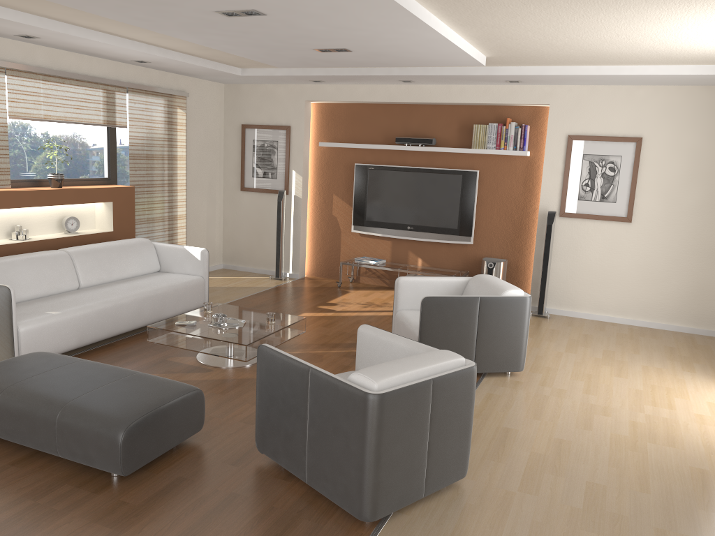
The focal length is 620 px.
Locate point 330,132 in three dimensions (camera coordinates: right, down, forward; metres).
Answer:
(-0.35, -1.76, 8.06)

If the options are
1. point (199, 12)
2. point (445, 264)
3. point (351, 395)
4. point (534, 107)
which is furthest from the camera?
point (445, 264)

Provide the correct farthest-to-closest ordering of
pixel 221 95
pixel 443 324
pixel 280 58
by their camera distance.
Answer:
1. pixel 221 95
2. pixel 280 58
3. pixel 443 324

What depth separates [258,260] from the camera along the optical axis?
8486 millimetres

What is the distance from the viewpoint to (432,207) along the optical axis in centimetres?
757

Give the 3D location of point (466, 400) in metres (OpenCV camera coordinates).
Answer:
(0.54, 0.66, 3.09)

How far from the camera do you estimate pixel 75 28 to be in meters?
5.07

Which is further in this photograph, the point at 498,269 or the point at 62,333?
the point at 498,269

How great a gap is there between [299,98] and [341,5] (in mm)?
4399

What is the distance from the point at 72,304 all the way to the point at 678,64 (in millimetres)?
5541

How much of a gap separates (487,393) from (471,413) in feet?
4.75

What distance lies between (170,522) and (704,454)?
121 inches

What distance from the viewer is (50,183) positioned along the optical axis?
6038 millimetres

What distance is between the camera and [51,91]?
583 centimetres

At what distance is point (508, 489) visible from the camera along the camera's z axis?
3.21 meters

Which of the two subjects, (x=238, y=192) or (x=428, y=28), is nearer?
(x=428, y=28)

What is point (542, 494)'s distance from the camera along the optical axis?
3.18 meters

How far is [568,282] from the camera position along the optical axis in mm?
6916

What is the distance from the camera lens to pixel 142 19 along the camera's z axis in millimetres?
4282

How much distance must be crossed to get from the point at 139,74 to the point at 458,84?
3.58 meters

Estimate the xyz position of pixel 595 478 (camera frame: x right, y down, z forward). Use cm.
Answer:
(130, 115, 337)

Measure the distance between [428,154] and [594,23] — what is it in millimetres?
3604
